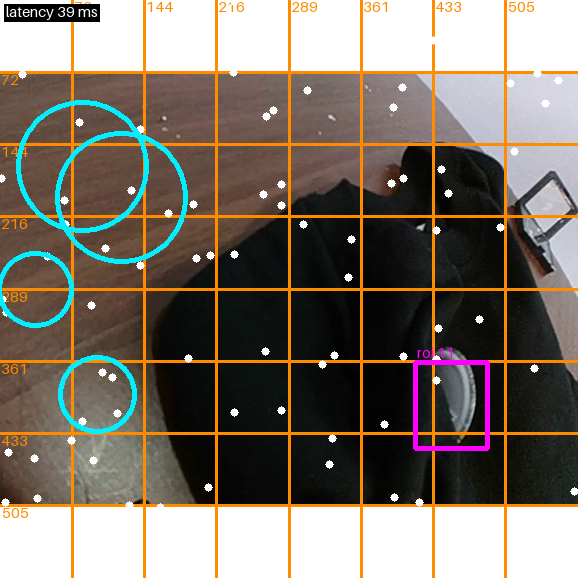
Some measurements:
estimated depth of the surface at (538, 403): 18.8 centimetres
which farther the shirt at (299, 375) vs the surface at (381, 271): The surface at (381, 271)
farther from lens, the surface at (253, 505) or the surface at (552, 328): The surface at (552, 328)
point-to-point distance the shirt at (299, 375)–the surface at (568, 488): 17.2 centimetres
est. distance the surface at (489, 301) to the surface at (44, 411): 22.2 centimetres
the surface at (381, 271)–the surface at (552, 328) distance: 13.3 centimetres
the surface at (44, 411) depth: 9.5 centimetres
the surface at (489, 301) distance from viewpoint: 21.6 centimetres
